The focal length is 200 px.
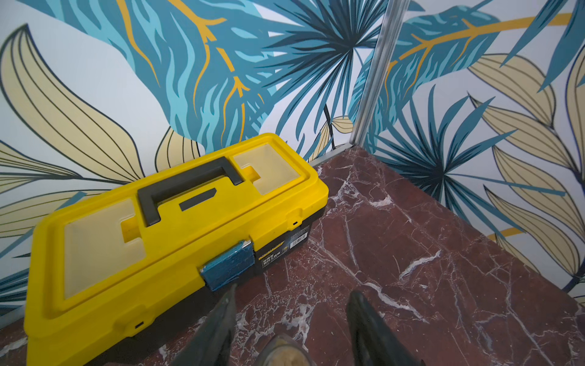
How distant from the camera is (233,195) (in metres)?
0.283

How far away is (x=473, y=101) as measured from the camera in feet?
1.444

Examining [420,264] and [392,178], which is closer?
[420,264]

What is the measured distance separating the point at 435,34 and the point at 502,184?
34.2cm

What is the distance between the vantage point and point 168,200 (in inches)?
11.14

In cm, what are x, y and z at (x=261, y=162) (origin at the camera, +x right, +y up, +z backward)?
(-4.9, 3.0, -33.2)

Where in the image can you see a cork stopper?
(285, 350)

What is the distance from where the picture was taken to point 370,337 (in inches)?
2.73

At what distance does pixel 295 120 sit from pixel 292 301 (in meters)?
0.375

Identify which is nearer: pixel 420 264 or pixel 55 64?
pixel 55 64

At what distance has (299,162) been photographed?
1.090 ft

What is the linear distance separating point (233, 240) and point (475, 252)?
20.48 inches

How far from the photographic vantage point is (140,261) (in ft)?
0.715

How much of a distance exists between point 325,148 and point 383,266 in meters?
0.365

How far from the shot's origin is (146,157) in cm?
34.7

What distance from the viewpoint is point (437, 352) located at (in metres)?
0.328

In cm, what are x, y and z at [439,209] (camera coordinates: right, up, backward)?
(37.8, -6.4, -52.6)

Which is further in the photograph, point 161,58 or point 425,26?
point 425,26
